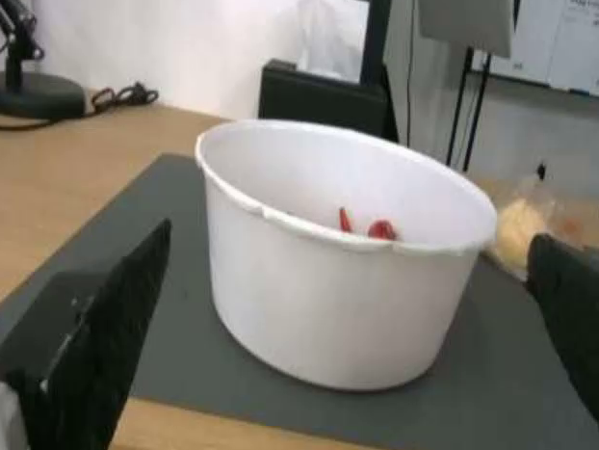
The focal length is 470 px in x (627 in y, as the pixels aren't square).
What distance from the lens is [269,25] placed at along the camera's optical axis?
83.0 cm

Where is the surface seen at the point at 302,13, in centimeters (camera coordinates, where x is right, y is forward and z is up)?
(0.6, 76.4, 25.6)

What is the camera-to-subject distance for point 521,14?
2.78 m

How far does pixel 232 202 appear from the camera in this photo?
282 mm

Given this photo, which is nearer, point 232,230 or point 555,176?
point 232,230

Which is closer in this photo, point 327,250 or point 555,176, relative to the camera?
point 327,250

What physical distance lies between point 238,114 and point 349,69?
8.66 inches

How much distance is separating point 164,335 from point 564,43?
3.14 metres

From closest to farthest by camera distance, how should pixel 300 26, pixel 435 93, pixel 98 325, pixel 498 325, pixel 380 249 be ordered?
pixel 98 325 → pixel 380 249 → pixel 498 325 → pixel 300 26 → pixel 435 93

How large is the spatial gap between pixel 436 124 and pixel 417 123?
12.8 cm

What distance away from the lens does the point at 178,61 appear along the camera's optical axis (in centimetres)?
85.5

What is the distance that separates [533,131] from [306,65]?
2841 millimetres

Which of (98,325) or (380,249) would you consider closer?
(98,325)

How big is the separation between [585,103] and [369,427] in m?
3.42

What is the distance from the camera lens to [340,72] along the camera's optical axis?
77.6 cm

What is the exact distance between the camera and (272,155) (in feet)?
1.45

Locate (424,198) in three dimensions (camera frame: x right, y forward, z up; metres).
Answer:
(0.113, 0.420, 0.018)

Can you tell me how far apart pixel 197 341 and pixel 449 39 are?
1969 millimetres

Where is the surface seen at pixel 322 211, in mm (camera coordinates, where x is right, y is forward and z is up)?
(23, 458, 10)

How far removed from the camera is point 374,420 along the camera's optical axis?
29.1cm

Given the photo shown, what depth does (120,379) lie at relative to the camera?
0.10m

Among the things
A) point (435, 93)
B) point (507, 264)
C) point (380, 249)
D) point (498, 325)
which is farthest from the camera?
point (435, 93)

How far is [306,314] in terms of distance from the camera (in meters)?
0.28
